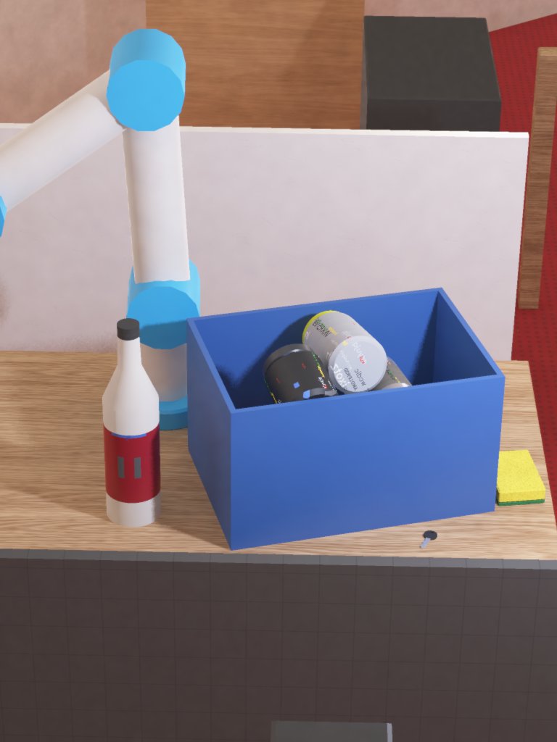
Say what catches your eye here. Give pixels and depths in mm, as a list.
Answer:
- key (428, 538): 2771 mm
- sponge (518, 480): 2857 mm

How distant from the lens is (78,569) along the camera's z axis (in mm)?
2521

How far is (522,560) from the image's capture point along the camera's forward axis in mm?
2522

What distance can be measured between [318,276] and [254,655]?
104.3 centimetres

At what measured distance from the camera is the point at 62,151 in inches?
108.69

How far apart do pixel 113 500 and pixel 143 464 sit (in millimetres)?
77

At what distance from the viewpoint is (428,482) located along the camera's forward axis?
277.6 centimetres

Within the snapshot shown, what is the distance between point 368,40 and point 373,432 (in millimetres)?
1898

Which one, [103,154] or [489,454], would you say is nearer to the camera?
[489,454]

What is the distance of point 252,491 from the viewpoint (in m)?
2.71

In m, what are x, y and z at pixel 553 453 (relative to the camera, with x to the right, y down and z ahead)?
(0.632, 0.191, 4.649)

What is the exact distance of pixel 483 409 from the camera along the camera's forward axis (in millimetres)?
2738

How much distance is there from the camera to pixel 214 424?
274.8 centimetres

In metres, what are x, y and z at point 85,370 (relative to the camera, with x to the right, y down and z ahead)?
(-0.301, -0.001, 3.150)

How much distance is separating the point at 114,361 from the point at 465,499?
0.66 metres

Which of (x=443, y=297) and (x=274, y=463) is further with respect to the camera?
(x=443, y=297)

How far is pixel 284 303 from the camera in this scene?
11.513 ft

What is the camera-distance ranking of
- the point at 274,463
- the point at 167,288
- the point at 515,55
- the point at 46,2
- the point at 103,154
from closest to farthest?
the point at 274,463 → the point at 167,288 → the point at 103,154 → the point at 46,2 → the point at 515,55
